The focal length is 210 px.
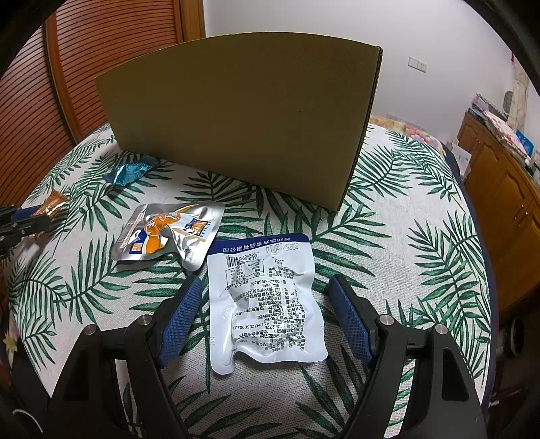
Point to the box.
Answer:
[236,121]

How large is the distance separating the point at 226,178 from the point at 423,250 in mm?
185

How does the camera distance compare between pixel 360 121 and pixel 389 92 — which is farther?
pixel 389 92

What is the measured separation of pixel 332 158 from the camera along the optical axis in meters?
0.124

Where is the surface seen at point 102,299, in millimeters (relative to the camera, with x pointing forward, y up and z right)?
(110, -55, -118)

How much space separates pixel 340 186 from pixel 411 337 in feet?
0.351

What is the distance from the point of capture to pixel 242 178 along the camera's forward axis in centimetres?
17.9

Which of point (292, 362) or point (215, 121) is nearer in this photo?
point (292, 362)

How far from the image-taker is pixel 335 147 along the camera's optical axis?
0.117 m

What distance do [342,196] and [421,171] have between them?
0.526 feet

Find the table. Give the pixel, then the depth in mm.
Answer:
(422, 270), 122 mm

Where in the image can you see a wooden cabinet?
[506,216]

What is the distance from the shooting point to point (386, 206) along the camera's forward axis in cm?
16.3

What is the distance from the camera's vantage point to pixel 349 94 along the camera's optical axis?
0.087m

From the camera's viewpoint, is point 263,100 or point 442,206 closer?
point 263,100

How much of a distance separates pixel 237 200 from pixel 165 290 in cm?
9.0

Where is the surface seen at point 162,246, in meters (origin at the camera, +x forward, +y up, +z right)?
(0.126, -0.015, -0.068)

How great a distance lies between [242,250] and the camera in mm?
132

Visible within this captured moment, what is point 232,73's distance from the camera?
0.104 m

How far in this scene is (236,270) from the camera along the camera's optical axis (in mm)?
121
